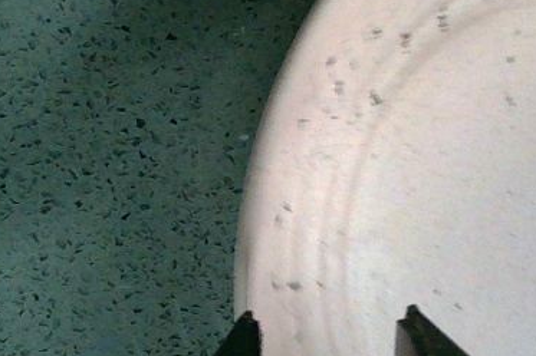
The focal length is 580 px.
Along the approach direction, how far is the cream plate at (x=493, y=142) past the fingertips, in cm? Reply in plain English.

Around 8.4 cm forward.

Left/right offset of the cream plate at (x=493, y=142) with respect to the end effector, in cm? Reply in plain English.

Estimate: 6.0 cm to the right.

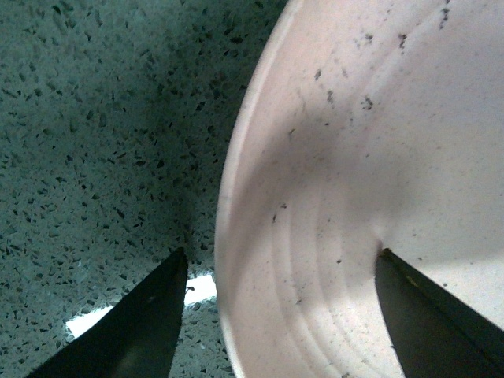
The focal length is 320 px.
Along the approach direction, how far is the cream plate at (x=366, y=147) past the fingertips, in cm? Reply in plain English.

Around 1.2 cm forward.

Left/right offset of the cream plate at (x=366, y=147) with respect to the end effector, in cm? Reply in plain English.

Estimate: 2.6 cm to the right.

